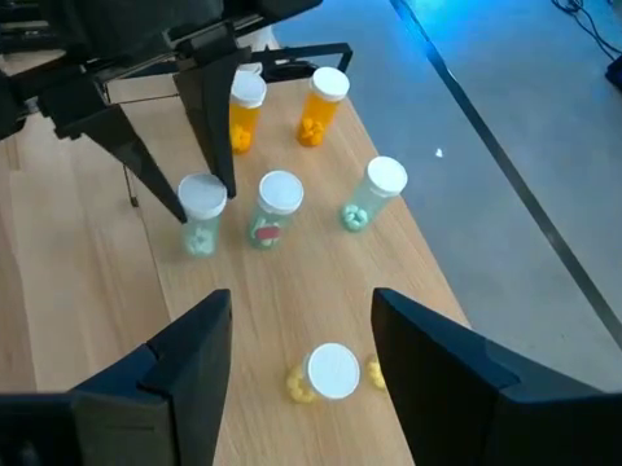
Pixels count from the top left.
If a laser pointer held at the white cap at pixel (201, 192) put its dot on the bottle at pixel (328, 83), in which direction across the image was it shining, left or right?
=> right
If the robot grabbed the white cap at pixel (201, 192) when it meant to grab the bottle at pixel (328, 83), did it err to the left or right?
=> left
